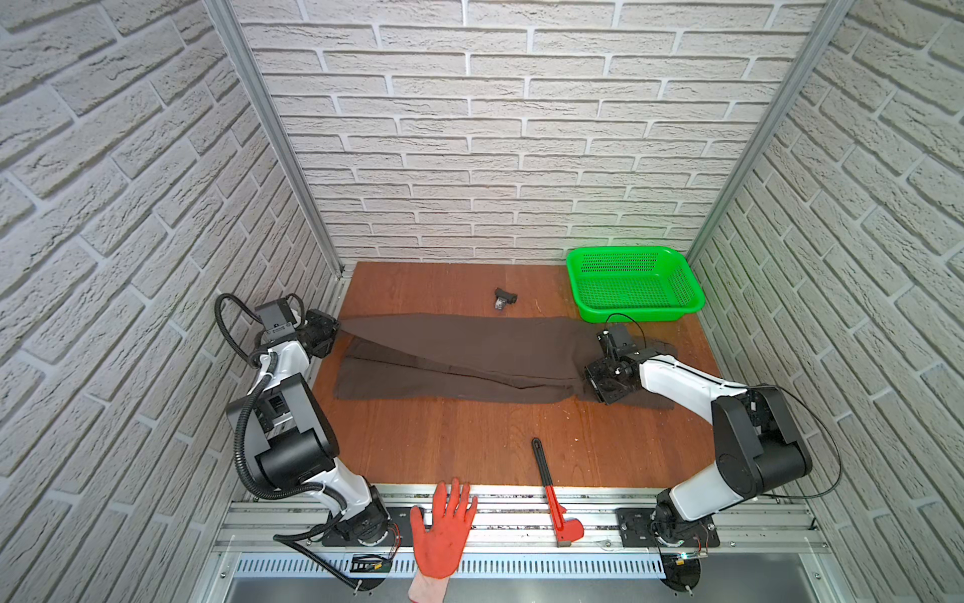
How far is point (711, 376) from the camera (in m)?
0.56
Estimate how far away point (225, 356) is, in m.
0.75
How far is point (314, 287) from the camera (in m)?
1.14
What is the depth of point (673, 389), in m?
0.60
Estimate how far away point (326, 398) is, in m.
0.94
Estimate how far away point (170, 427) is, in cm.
62.4
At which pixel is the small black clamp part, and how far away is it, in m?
(502, 298), 1.137 m
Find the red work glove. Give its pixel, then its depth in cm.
(445, 543), 71.8 cm
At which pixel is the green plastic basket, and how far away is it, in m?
(650, 283), 1.219 m
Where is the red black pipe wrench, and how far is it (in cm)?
(566, 530), 74.3 cm
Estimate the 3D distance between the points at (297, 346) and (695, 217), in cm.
114.8
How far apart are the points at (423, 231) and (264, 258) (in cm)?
45.5
